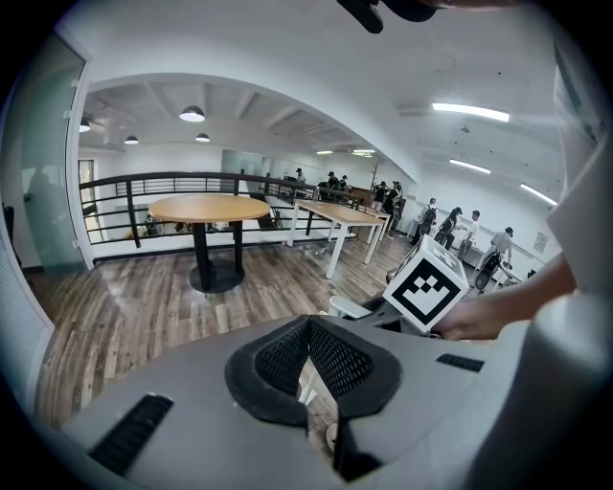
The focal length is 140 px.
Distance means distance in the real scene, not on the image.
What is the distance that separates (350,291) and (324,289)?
30.4 centimetres

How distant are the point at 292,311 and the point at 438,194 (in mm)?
5885

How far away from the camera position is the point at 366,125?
2208 mm

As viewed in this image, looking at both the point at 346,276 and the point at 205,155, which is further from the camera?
the point at 205,155

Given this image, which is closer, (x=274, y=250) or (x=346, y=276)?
(x=346, y=276)

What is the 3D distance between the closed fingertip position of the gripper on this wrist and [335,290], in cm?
151.0

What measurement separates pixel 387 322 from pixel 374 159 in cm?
637.0

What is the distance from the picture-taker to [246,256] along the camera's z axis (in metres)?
1.768

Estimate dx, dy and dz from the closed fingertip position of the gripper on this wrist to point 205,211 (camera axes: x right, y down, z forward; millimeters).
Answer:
(-644, -257, 678)

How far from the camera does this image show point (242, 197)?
1.447 m

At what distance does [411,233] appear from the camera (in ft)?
15.676

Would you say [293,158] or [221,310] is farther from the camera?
[293,158]

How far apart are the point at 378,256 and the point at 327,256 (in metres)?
1.131

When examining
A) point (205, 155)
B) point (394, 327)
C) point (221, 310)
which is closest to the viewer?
point (394, 327)

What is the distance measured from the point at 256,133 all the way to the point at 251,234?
5879 mm

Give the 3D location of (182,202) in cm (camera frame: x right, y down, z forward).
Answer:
(-98.7, -33.4, 91.7)

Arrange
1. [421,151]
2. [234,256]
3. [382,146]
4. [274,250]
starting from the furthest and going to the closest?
[421,151] → [382,146] → [274,250] → [234,256]

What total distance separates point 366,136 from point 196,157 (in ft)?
20.558

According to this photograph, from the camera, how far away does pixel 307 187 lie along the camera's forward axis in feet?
7.165

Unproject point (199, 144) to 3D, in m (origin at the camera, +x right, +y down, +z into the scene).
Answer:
(-4.367, -4.090, 4.387)

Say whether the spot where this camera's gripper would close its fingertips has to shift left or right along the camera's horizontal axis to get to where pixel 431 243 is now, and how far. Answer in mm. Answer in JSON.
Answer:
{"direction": "right", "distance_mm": 137}

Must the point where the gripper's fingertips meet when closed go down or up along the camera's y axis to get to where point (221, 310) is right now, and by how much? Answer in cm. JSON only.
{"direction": "down", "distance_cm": 47.1}

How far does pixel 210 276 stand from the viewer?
1.268 metres

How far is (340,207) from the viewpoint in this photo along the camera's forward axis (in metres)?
2.221

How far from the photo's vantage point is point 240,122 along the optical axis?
4774mm

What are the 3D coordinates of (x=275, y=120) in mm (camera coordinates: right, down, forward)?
(-1222, -4770, 4486)

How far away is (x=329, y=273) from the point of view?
166.1 centimetres
